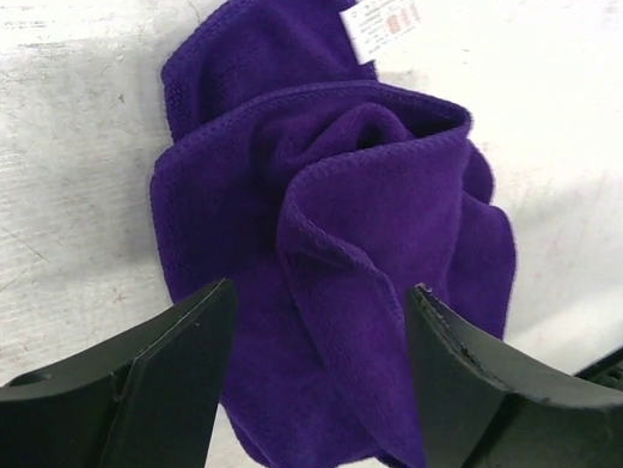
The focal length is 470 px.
**Which is further off, pixel (355,465) or pixel (423,17)?**
pixel (355,465)

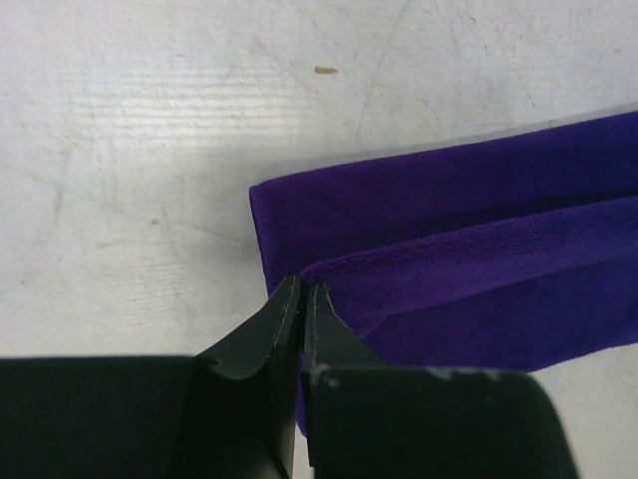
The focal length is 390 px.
**Which is further off, pixel (569,190) or pixel (279,52)?**
pixel (569,190)

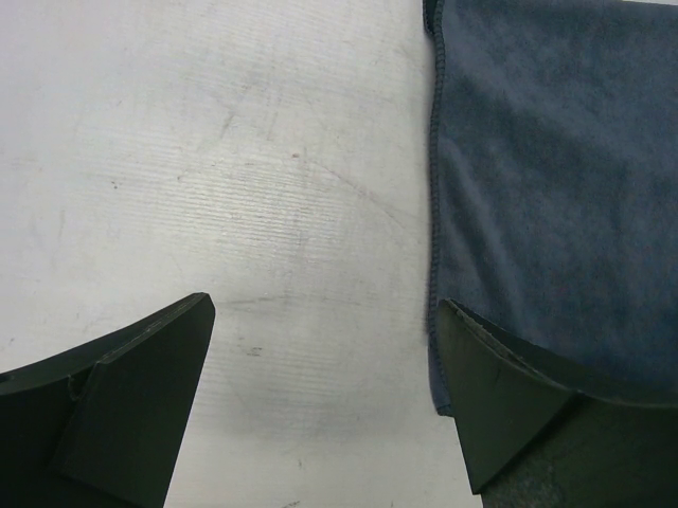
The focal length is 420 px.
**Which is further off, pixel (206,92) or pixel (594,359)?**
pixel (594,359)

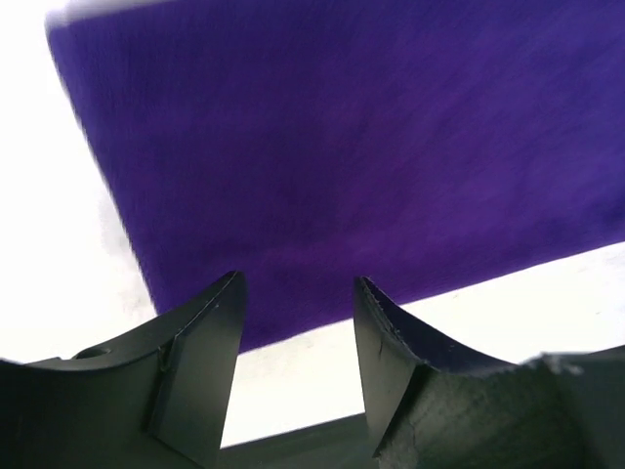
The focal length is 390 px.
**Which is further off, pixel (360,249) or pixel (53,116)?**
pixel (360,249)

